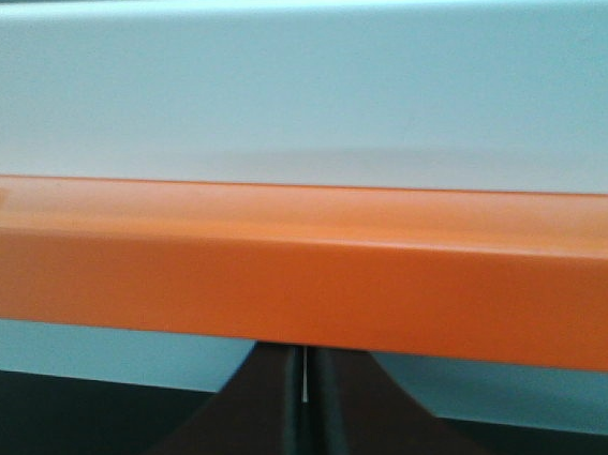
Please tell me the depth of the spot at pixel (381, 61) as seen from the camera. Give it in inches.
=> 3.6 in
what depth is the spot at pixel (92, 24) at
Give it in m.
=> 0.098 m
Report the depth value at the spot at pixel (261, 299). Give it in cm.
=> 9.4 cm
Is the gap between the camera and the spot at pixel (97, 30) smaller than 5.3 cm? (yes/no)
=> no
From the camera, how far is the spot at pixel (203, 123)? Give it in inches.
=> 4.1 in
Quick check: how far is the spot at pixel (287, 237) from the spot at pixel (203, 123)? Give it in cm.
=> 3.2 cm
